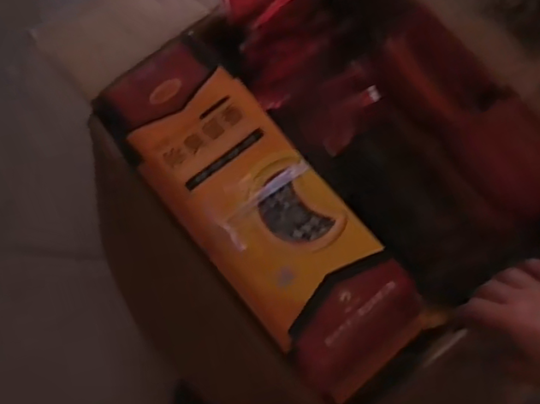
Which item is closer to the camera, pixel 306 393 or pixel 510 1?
pixel 306 393

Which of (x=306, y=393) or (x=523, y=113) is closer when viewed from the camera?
(x=306, y=393)

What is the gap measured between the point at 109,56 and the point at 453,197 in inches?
14.63

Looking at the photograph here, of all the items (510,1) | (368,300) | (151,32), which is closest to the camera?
(368,300)

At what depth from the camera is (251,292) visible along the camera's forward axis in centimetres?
48.9

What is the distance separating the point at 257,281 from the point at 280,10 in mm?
250

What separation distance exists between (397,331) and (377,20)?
0.960ft

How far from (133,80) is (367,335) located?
0.299 metres

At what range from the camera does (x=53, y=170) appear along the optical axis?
38.57 inches

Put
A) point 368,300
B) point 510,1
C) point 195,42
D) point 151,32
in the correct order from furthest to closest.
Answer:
point 510,1 → point 151,32 → point 195,42 → point 368,300

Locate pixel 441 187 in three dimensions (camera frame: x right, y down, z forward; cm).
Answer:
(16.8, -1.5, 59.2)

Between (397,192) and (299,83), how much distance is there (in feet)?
0.497

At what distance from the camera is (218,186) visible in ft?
1.631

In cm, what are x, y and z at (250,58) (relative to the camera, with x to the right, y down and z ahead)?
(-1.8, -13.3, 55.4)

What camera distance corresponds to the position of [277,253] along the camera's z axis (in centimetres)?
48.2

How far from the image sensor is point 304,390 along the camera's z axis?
0.489 m

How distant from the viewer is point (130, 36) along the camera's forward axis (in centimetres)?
61.4

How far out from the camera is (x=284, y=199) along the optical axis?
501 mm

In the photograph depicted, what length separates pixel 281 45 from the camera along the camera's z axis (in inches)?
21.72

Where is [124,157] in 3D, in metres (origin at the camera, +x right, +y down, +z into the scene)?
(-0.134, -0.041, 0.551)

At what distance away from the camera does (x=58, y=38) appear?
630 mm

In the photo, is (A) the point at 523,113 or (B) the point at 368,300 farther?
(A) the point at 523,113

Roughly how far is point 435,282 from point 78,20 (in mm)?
463
